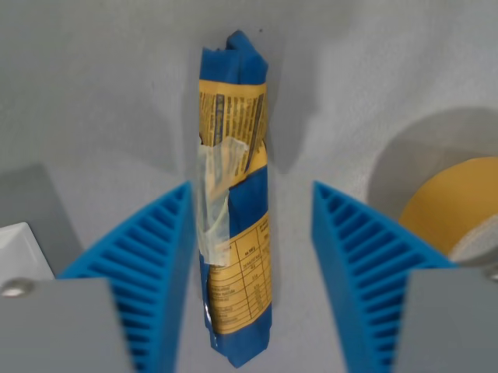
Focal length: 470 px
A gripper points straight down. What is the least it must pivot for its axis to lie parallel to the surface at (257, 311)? 42°
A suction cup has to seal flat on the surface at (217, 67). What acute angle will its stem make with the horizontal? 39°
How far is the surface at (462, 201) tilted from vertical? 2°
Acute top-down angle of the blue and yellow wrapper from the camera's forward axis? 2°
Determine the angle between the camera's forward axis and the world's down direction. 22°
